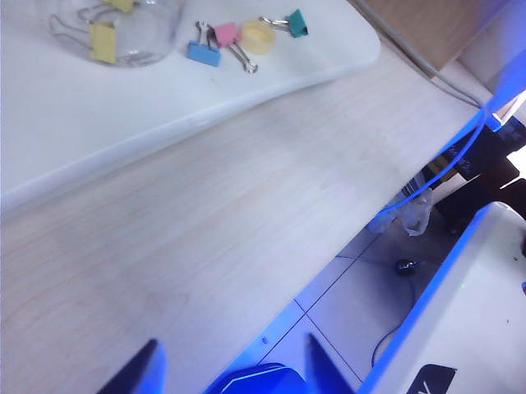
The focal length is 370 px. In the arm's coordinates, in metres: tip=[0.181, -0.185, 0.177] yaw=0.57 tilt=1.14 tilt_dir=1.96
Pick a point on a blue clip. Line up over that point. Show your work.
Blue clip: pixel (200, 52)
Spot straight below the gripper: below the image
Offset right in the image ≈ -0.017 m
Offset up in the image ≈ 0.245 m
Image right, in the arm's axes = (cos(yaw), sin(yaw)) = (cos(0.57), sin(0.57)) = (0.842, 0.540)
Image up, in the arm's axes = (-sin(yaw), cos(yaw)) = (-0.540, 0.842)
Move = offset right × image right + offset up × image up = -0.017 × (0.842, 0.540) + 0.245 × (-0.540, 0.842) = (-0.147, 0.197) m
Target = tip + move = (0.181, -0.185) + (-0.147, 0.197) = (0.034, 0.012) m
Distance to move = √((-0.147)² + 0.197²) = 0.246 m
Lined up already (within 0.02 m)? 0.246 ≥ 0.02, so no
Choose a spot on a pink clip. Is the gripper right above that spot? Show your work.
Pink clip: pixel (227, 34)
Spot straight below the gripper: below the image
Offset right in the image ≈ 0.002 m
Offset up in the image ≈ 0.278 m
Image right, in the arm's axes = (cos(yaw), sin(yaw)) = (cos(0.57), sin(0.57)) = (0.842, 0.540)
Image up, in the arm's axes = (-sin(yaw), cos(yaw)) = (-0.540, 0.842)
Move = offset right × image right + offset up × image up = 0.002 × (0.842, 0.540) + 0.278 × (-0.540, 0.842) = (-0.148, 0.235) m
Target = tip + move = (0.181, -0.185) + (-0.148, 0.235) = (0.033, 0.050) m
Distance to move = √((-0.148)² + 0.235²) = 0.278 m
Lined up (within 0.02 m)? 0.278 ≥ 0.02, so no
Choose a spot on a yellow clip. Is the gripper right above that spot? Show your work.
Yellow clip: pixel (103, 38)
Spot straight below the gripper: below the image
Offset right in the image ≈ -0.083 m
Offset up in the image ≈ 0.212 m
Image right, in the arm's axes = (cos(yaw), sin(yaw)) = (cos(0.57), sin(0.57)) = (0.842, 0.540)
Image up, in the arm's axes = (-sin(yaw), cos(yaw)) = (-0.540, 0.842)
Move = offset right × image right + offset up × image up = -0.083 × (0.842, 0.540) + 0.212 × (-0.540, 0.842) = (-0.184, 0.134) m
Target = tip + move = (0.181, -0.185) + (-0.184, 0.134) = (-0.003, -0.051) m
Distance to move = √((-0.184)² + 0.134²) = 0.228 m
Lined up (within 0.02 m)? 0.228 ≥ 0.02, so no
